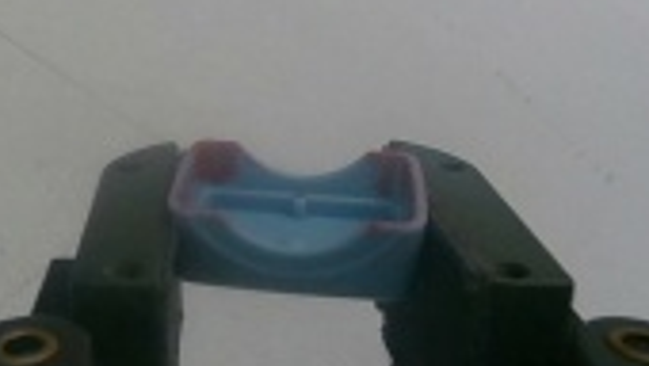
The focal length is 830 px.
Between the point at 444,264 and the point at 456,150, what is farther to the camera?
the point at 456,150

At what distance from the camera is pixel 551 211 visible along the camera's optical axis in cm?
20.5

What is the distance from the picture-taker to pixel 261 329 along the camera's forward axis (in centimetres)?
16.3

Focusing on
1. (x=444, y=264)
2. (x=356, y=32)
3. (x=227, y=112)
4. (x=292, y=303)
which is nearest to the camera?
(x=444, y=264)

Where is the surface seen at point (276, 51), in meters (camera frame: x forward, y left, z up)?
(0.220, 0.013, 0.035)

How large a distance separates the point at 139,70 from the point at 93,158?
3.2 centimetres

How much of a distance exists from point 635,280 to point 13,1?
0.543ft

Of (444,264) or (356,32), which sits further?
(356,32)

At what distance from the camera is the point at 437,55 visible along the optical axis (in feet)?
0.773

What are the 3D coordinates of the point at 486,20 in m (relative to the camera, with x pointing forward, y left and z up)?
(0.252, -0.047, 0.048)

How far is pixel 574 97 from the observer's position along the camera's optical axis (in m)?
0.237

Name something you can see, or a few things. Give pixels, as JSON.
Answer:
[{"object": "blue stamp cap", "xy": [299, 226]}]

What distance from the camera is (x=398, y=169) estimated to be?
0.094 metres

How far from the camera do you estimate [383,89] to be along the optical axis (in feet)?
0.723

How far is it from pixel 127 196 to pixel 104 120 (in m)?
0.108

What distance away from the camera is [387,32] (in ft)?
0.779

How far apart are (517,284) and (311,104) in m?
0.139

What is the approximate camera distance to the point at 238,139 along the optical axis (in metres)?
0.196
